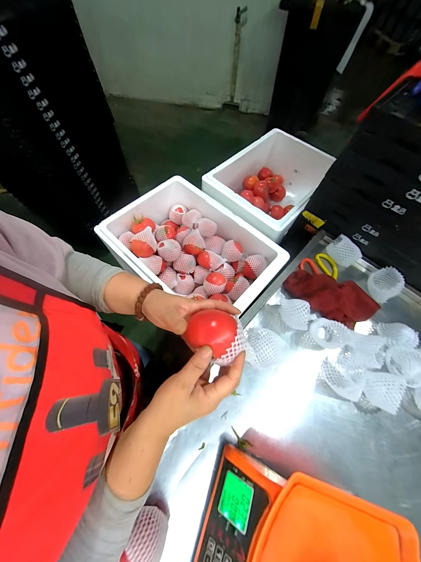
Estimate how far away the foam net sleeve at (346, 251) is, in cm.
58.6
